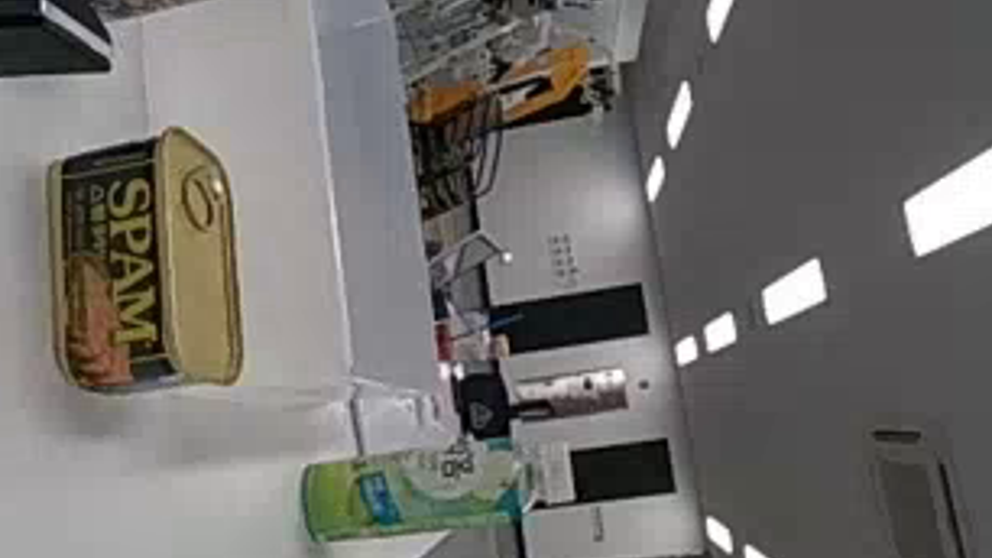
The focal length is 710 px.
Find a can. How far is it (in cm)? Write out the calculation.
Pixel: (141, 206)
Endpoints: (135, 143), (152, 389)
Size in pixels = √((152 - 135)² + (389 - 143)²) = 247 px
Real size ≈ 9.3 cm
Distance = focal length × real size / size in pixels = 710 × 9.3 / 247 = 26.7 cm
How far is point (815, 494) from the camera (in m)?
4.805
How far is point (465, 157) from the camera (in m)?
4.224
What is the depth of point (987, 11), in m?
2.641
